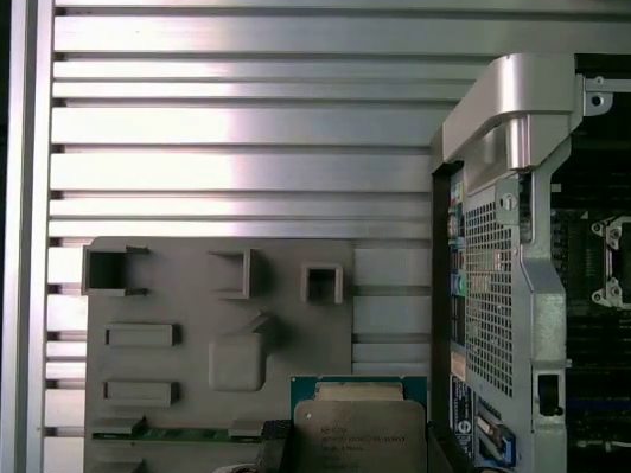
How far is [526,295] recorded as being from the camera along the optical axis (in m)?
0.229

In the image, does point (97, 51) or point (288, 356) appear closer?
point (288, 356)

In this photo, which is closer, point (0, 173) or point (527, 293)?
point (527, 293)

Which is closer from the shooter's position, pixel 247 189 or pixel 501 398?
pixel 501 398

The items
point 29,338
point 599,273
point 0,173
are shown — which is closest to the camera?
point 599,273

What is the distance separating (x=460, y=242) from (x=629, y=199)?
15.0 cm

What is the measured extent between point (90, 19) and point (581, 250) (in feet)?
1.495

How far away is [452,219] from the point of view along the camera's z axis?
14.36 inches

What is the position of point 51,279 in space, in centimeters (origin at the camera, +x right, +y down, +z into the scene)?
(-22.3, 3.6, 40.1)

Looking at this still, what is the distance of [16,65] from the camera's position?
41.2 cm

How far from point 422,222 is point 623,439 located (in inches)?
8.23

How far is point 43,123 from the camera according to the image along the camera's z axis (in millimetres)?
409

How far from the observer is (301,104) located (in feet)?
1.332

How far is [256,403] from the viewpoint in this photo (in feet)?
1.255

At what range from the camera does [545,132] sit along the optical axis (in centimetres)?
23.0

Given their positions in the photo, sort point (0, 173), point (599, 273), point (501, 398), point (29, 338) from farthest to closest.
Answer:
point (0, 173) → point (29, 338) → point (599, 273) → point (501, 398)

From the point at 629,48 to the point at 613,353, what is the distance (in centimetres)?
26.3

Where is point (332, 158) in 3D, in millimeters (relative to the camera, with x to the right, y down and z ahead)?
(15, -66, 401)

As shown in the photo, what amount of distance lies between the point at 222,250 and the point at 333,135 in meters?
0.136

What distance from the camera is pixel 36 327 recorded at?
0.397 m

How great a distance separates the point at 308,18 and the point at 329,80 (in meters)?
0.057

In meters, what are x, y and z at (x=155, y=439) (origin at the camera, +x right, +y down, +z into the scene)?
(-0.124, 0.158, 0.362)

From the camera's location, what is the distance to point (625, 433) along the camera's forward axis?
0.995 feet
